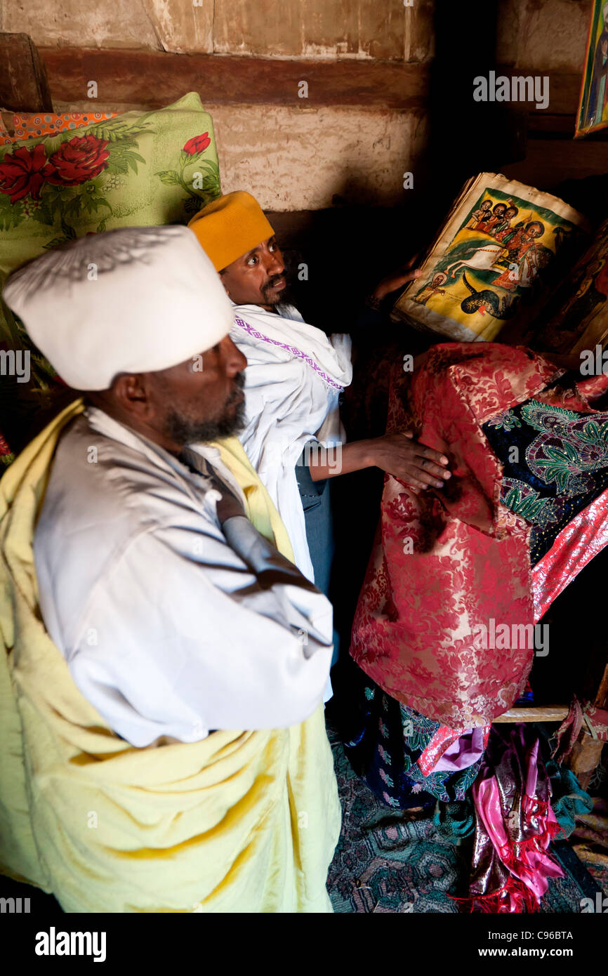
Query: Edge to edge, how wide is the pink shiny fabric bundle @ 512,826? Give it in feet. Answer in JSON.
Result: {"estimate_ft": 0.9}
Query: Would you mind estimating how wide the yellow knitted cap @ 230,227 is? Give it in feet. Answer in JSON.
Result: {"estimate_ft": 0.6}
